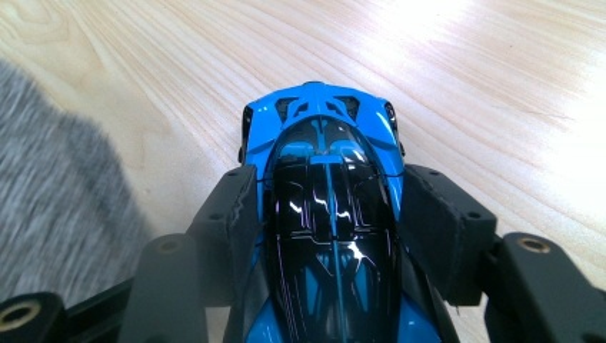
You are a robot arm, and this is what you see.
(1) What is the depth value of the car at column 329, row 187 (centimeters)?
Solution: 10.1 centimeters.
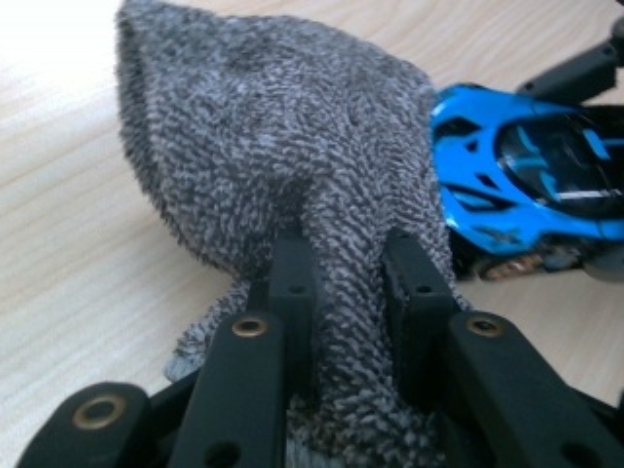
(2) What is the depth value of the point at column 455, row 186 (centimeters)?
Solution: 12.4 centimeters.
